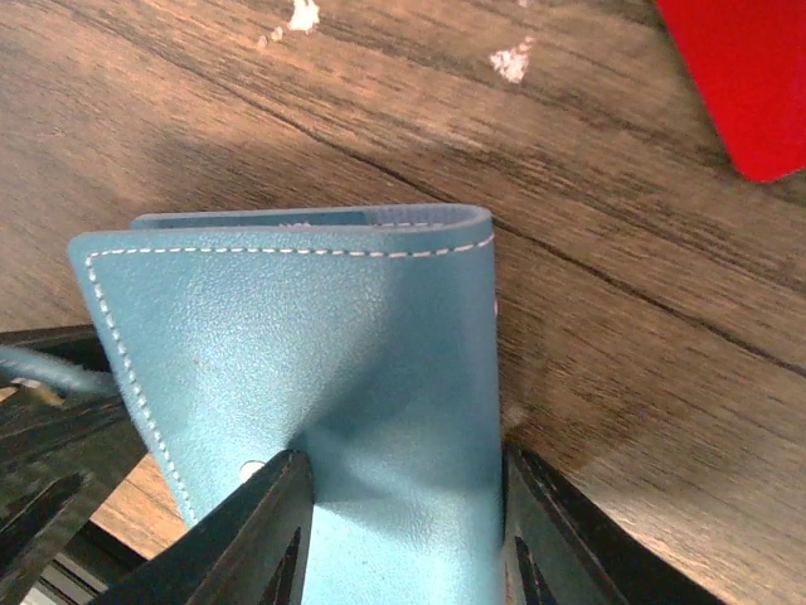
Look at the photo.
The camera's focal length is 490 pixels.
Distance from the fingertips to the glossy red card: 8.4 centimetres.
